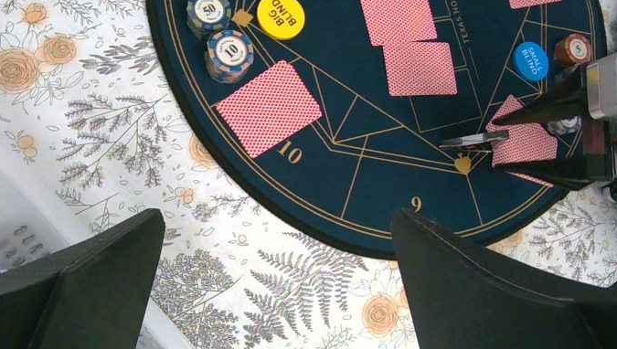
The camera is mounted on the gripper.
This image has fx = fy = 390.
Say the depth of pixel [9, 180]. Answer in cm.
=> 22.9 cm
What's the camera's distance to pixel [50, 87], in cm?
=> 33.2 cm
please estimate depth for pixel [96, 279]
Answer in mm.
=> 92 mm
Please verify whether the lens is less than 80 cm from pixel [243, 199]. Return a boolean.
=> True
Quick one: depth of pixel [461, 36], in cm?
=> 47.3 cm
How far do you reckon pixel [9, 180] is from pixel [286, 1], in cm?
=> 30.0 cm
